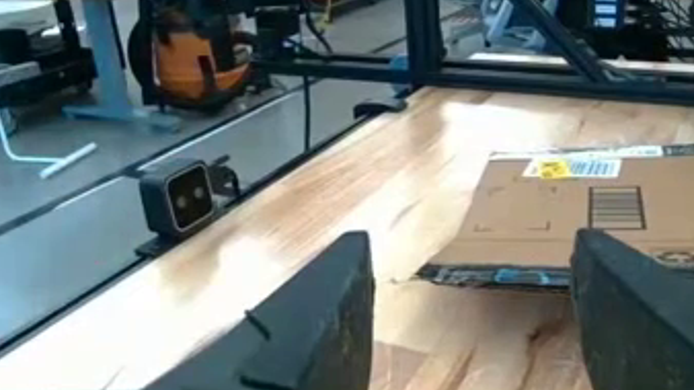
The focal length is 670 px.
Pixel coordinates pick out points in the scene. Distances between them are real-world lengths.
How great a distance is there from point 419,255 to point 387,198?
10.4 centimetres

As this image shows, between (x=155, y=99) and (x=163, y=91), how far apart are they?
0.092m

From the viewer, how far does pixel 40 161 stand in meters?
3.084

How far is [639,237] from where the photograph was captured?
408 mm

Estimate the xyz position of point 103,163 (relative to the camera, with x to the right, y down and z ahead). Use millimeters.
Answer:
(-1042, -143, 3014)

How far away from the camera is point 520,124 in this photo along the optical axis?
0.694 m

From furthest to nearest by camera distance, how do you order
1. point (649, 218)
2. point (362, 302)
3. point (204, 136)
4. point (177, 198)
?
1. point (204, 136)
2. point (177, 198)
3. point (649, 218)
4. point (362, 302)

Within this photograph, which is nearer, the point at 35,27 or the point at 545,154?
the point at 545,154

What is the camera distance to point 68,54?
3692 mm

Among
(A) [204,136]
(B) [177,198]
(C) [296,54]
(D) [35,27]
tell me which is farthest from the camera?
(D) [35,27]

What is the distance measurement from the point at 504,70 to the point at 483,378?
0.565 metres

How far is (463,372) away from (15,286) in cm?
209.3

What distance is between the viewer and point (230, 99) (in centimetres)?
348.7

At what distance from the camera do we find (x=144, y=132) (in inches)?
131.63

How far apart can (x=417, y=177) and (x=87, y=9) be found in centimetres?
312.2

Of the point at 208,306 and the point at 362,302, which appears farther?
the point at 208,306

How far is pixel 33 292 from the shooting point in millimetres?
2099

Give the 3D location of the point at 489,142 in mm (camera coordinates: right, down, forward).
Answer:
(144, -53, 653)

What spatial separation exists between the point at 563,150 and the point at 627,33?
1.784 metres

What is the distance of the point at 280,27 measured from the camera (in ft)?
3.086

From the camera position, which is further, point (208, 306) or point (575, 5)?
point (575, 5)

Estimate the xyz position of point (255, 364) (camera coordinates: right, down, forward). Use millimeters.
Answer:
(-9, 17, 69)

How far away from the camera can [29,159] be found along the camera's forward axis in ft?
10.223
